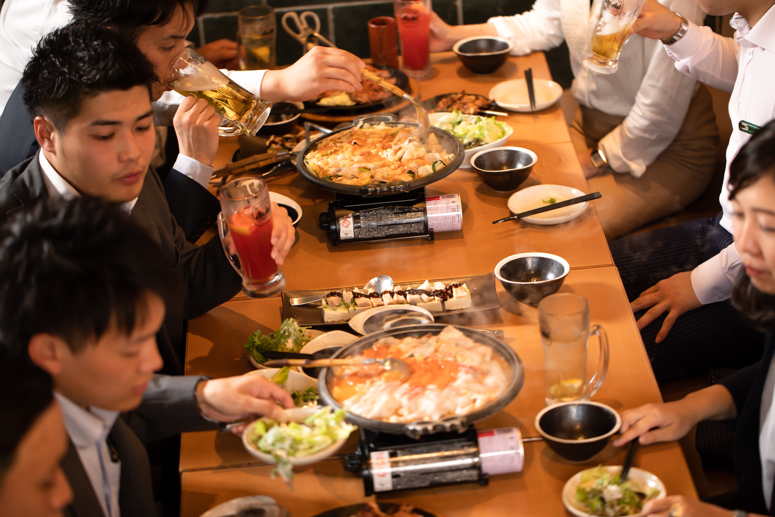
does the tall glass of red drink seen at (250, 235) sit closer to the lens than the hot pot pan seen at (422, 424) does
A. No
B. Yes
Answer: A
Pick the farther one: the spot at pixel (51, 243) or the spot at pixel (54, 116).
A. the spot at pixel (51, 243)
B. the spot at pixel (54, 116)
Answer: B
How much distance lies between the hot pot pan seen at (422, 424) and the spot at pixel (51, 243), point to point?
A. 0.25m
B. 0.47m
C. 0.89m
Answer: B
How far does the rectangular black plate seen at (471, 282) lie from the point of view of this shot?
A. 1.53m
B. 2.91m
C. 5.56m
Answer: A
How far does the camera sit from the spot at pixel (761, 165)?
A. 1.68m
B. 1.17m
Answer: B
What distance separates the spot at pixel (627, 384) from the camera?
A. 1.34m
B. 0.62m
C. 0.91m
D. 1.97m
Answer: A
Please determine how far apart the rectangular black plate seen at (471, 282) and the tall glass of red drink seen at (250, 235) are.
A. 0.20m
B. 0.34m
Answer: B
